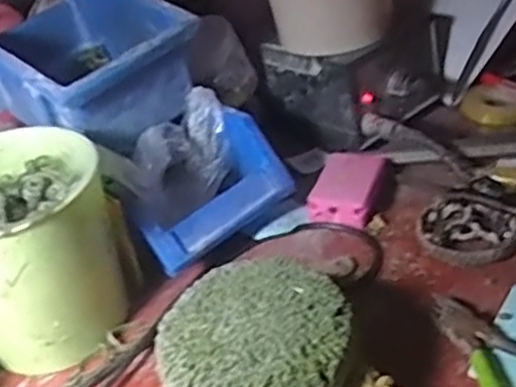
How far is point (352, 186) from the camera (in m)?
0.544
